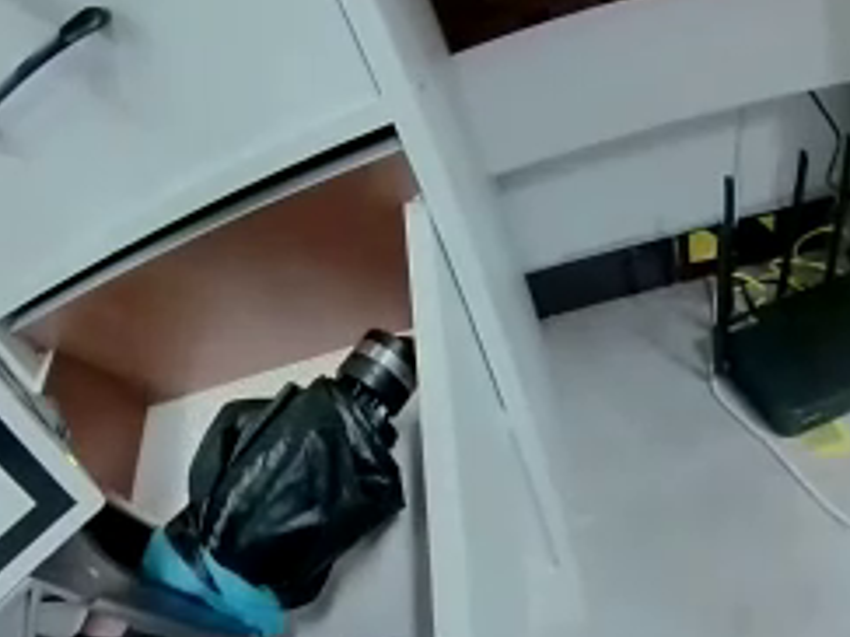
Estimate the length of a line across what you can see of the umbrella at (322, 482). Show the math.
Real size ≈ 9.2 cm
Opposite edges: (210, 423), (390, 518)
Size in the image = √((390 - 210)² + (518 - 423)²) = 204 px
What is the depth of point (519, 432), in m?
0.309
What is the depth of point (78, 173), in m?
0.233
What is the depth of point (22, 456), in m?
0.120
